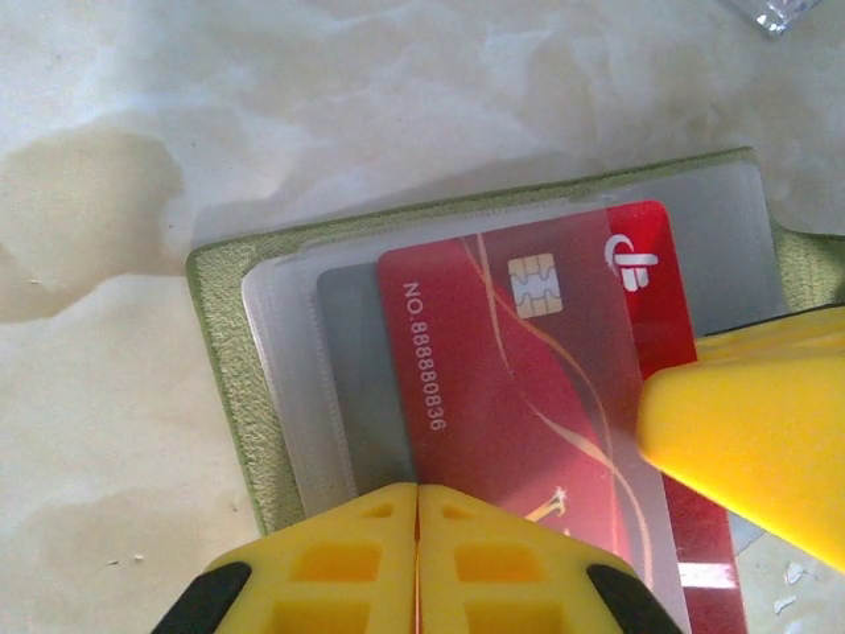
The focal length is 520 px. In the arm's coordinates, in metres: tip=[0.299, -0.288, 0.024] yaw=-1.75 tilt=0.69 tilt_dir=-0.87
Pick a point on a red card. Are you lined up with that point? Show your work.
Red card: at (528, 383)
Where the gripper would land if lowered vertically: (395, 498)
Gap right in the picture ~ 0.015 m
Gap up in the picture ~ 0.023 m
Picture right, in the arm's axes = (cos(yaw), sin(yaw)) = (cos(-1.75), sin(-1.75)) = (-0.178, -0.984)
Picture up, in the arm's axes = (-sin(yaw), cos(yaw)) = (0.984, -0.178)
Move = gap right * picture right + gap up * picture up = 0.015 * (-0.178, -0.984) + 0.023 * (0.984, -0.178) = (0.020, -0.019) m
Target = tip + move = (0.299, -0.288) + (0.020, -0.019) = (0.319, -0.307) m
Distance to move = sqrt(0.020**2 + (-0.019)**2) = 0.028 m
Lined up (within 0.02 m)? 0.028 >= 0.02, so no
